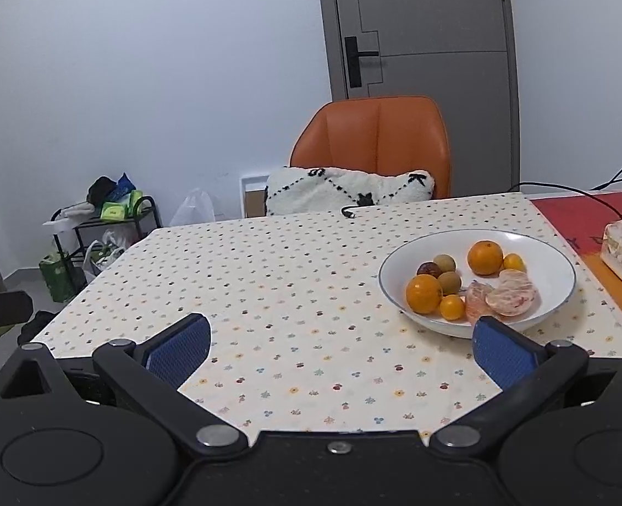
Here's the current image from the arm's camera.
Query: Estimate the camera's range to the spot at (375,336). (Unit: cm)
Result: 39.8 cm
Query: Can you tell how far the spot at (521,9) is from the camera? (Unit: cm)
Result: 141.4 cm
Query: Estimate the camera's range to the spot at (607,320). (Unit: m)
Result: 0.326 m
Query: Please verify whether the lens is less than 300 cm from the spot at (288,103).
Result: Yep
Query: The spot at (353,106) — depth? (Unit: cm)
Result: 118.4 cm
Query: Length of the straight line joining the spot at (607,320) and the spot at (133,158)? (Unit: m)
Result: 2.207 m
